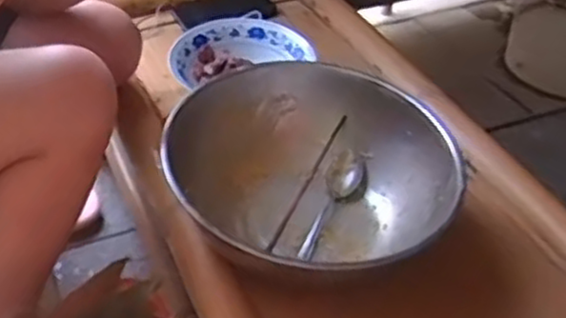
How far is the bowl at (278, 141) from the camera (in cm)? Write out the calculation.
Opposite edges: (162, 171), (466, 171)
Real span ≈ 33.4 cm
Apparent span = 466 - 162 = 304 px
Focal length ≈ 720 px
Distance = focal length · real span / apparent span = 720 · 33.4 / 304 = 79.1 cm
